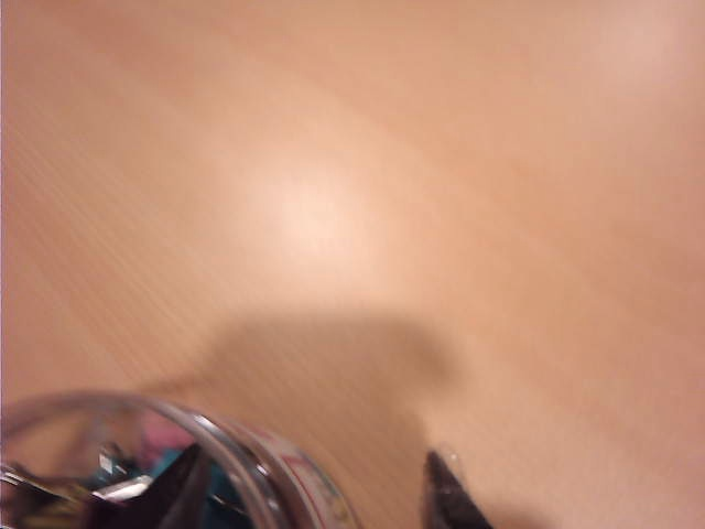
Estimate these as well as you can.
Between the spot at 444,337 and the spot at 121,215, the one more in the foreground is the spot at 444,337.
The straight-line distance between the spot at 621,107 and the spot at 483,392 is 0.117 m.
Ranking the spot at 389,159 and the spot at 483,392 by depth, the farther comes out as the spot at 389,159.
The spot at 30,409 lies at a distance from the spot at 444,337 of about 0.148 m.
